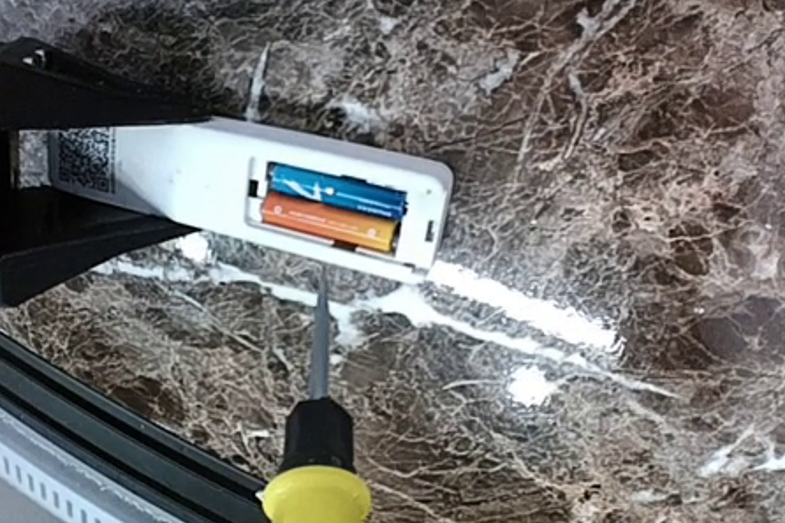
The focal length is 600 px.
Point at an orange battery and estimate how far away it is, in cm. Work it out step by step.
Location: (333, 224)
Opposite edges: (262, 206), (392, 238)
Size in pixels = sqrt((392 - 262)^2 + (238 - 206)^2) = 134 px
Real size ≈ 4.2 cm
Distance from the camera = focal length * real size / size in pixels = 600 * 4.2 / 134 = 18.8 cm
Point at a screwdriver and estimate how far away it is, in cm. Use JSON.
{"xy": [317, 502], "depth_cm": 8.9}
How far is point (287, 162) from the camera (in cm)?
18.3
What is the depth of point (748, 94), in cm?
14.4
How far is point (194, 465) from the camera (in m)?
0.277
